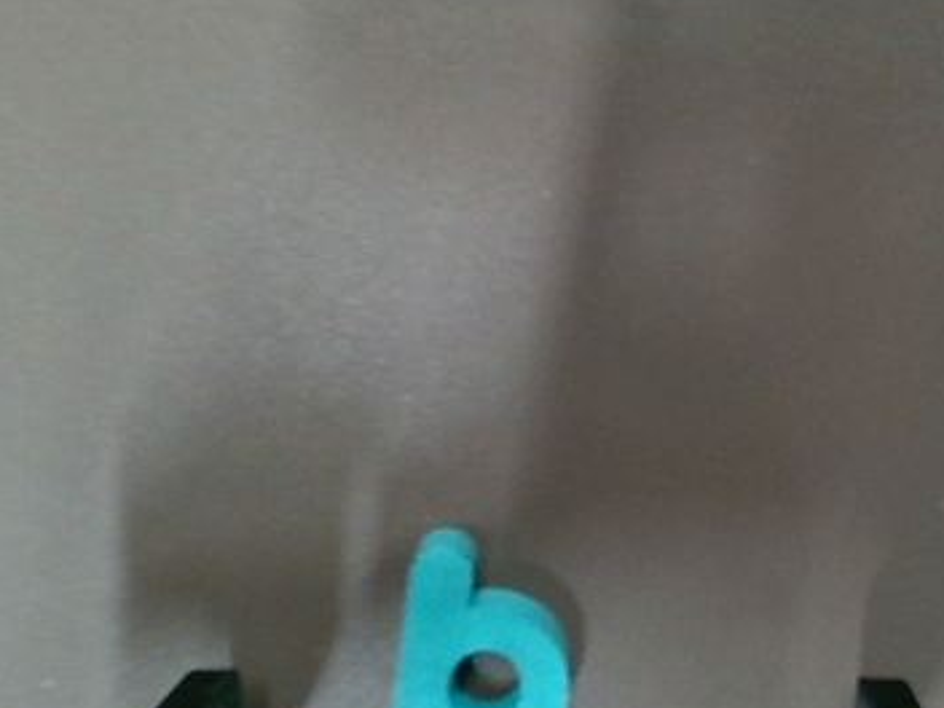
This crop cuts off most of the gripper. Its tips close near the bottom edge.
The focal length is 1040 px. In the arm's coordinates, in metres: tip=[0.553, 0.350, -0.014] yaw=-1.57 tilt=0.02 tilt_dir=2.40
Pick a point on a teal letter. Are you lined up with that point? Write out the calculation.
Teal letter: at (462, 620)
Where the gripper would land: (557, 701)
Gap right in the image ≈ -0.012 m
Gap up in the image ≈ 0.020 m
Image right, in the arm's axes = (cos(yaw), sin(yaw)) = (cos(-1.57), sin(-1.57)) = (0.001, -1.000)
Image up, in the arm's axes = (-sin(yaw), cos(yaw)) = (1.000, 0.001)
Move = gap right * image right + gap up * image up = -0.012 * (0.001, -1.000) + 0.020 * (1.000, 0.001) = (0.020, 0.012) m
Target = tip + move = (0.553, 0.350) + (0.020, 0.012) = (0.573, 0.362) m
Length of the move = sqrt(0.020^2 + 0.012^2) = 0.023 m
Lined up (within 0.02 m)? 0.023 >= 0.02, so no
